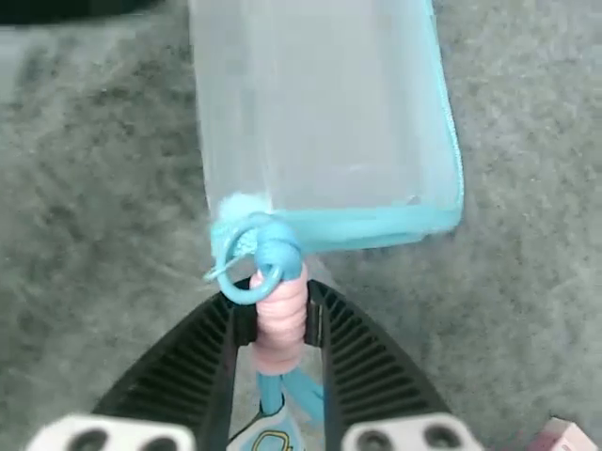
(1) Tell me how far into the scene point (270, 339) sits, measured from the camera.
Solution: The camera is 0.118 meters from point (270, 339).
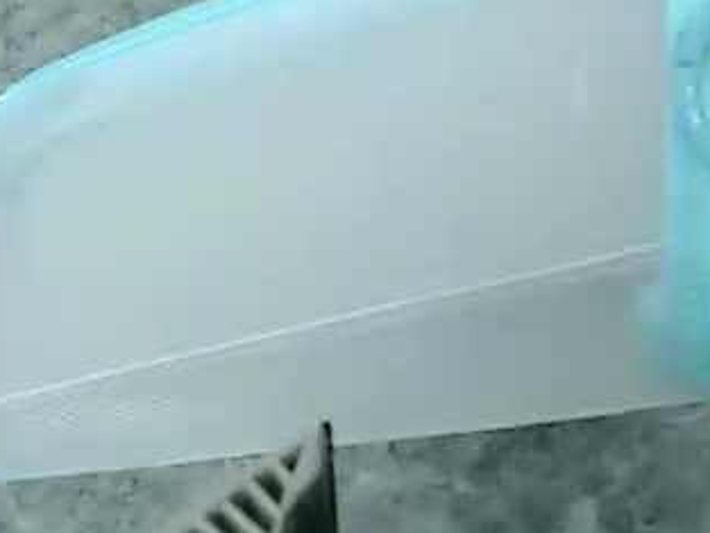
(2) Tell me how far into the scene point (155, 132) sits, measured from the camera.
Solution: The camera is 0.261 meters from point (155, 132).
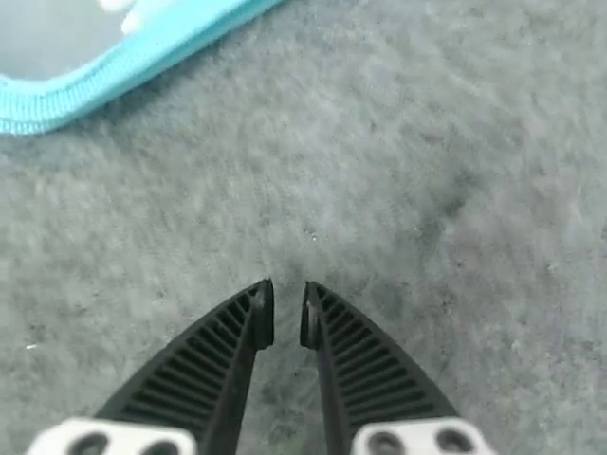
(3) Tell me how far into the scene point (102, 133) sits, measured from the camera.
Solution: The camera is 0.147 meters from point (102, 133).
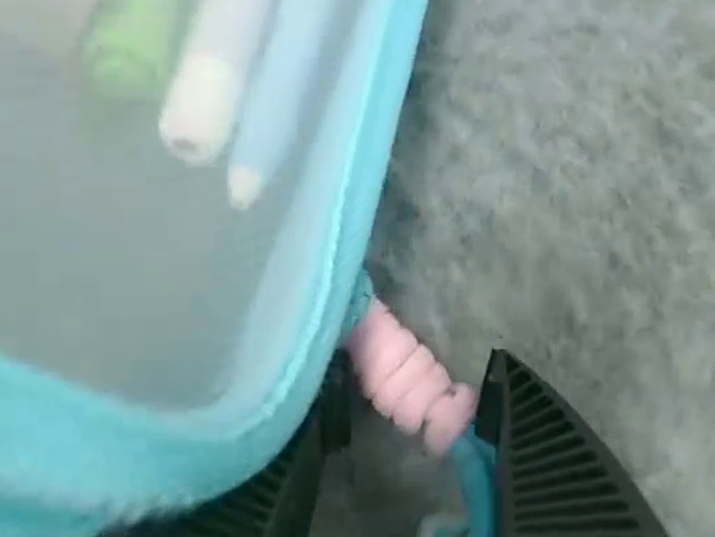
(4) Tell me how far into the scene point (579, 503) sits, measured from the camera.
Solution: The camera is 0.083 meters from point (579, 503).
